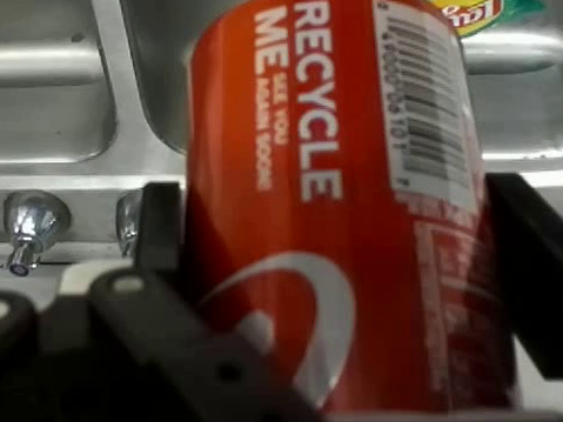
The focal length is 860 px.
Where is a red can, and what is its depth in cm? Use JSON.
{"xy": [340, 242], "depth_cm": 13.2}
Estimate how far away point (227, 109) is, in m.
0.155
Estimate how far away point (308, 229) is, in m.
0.134
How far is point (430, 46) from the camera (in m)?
0.155
